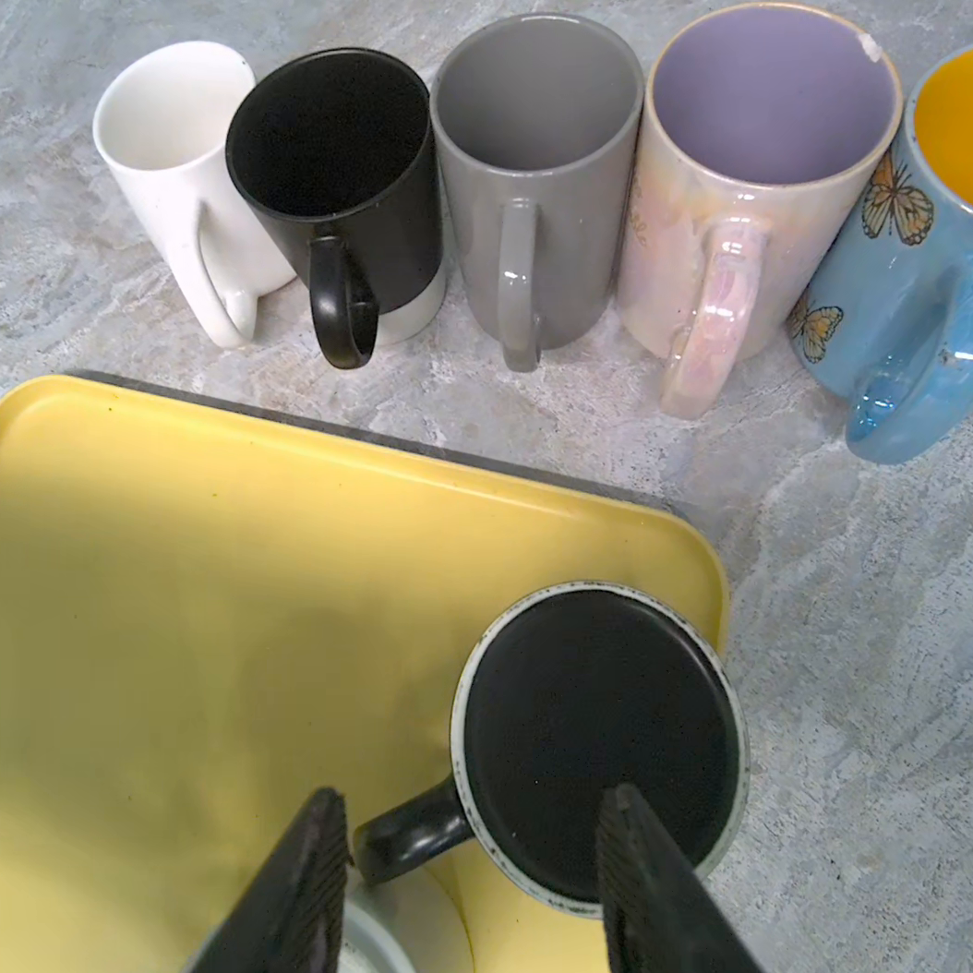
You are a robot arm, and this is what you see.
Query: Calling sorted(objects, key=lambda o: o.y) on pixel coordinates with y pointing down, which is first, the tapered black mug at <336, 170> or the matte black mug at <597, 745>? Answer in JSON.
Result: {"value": "the tapered black mug"}
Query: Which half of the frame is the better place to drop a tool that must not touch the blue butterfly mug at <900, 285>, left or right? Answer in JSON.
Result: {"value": "left"}
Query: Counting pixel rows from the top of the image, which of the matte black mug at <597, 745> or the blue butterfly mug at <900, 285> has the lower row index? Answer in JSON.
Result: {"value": "the blue butterfly mug"}
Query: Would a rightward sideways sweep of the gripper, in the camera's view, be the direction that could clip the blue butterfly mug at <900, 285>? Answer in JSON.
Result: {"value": "yes"}
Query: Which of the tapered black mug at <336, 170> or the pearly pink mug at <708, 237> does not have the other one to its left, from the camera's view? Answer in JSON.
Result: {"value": "the tapered black mug"}
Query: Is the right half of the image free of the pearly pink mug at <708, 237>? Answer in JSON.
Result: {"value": "no"}
